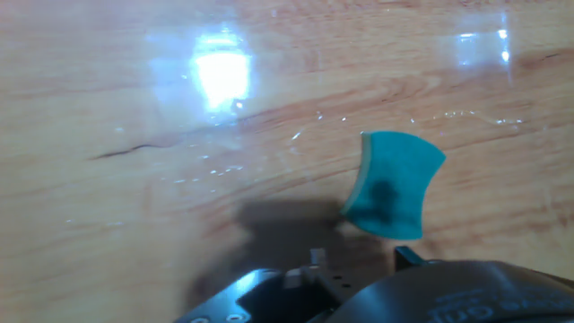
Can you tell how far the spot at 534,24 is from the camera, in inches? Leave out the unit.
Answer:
16.6
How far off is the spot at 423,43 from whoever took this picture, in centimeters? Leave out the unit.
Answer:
40.5
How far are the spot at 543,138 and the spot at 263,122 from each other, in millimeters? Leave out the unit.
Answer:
296
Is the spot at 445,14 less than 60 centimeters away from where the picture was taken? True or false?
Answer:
True.
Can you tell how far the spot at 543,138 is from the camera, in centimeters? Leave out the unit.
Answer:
43.0
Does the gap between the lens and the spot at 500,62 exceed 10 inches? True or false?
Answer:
True.
